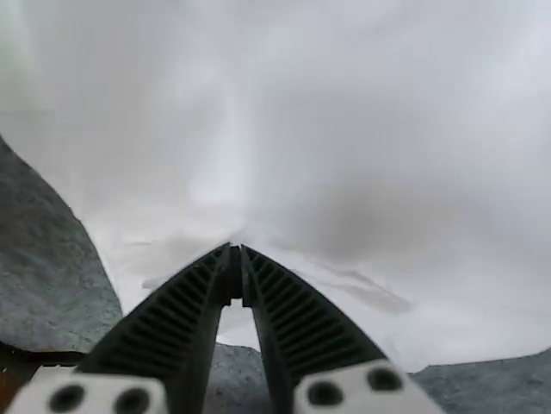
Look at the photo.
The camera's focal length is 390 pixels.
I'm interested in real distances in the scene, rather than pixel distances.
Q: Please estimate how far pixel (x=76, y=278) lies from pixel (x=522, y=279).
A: 0.181 meters
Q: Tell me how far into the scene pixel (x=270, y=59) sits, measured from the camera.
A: 0.100 meters
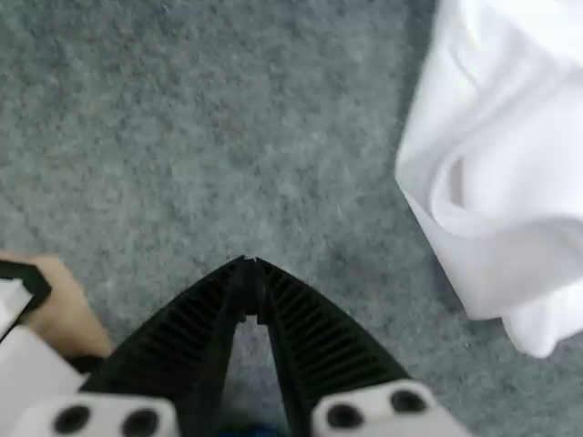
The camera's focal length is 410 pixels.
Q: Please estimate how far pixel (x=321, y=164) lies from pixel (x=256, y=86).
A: 0.035 meters
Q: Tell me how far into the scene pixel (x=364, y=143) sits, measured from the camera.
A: 0.147 meters
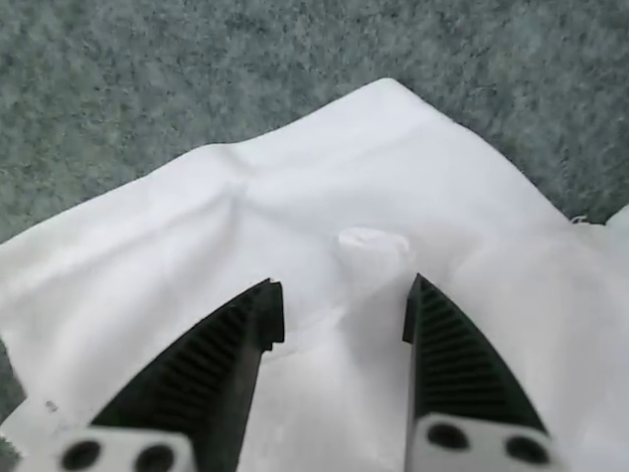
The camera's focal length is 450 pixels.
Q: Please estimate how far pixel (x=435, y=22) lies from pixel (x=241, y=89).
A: 0.059 meters
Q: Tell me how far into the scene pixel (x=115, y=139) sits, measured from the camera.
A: 0.142 meters
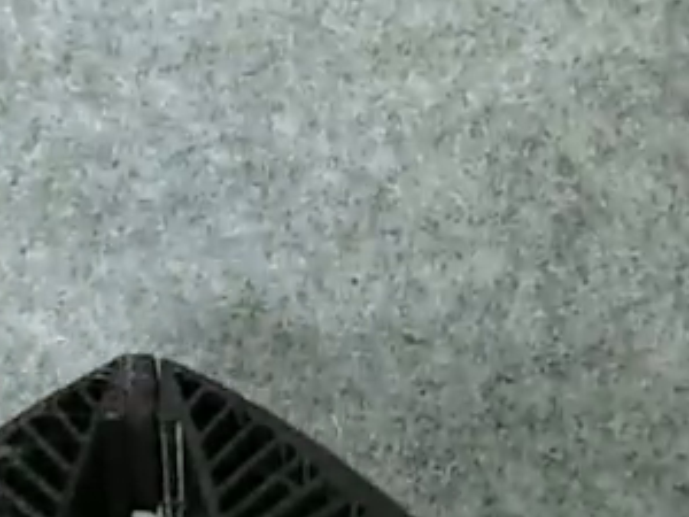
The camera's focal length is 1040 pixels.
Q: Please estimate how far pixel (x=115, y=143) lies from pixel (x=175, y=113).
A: 0.009 meters
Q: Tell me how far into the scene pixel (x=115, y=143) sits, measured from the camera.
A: 0.141 meters
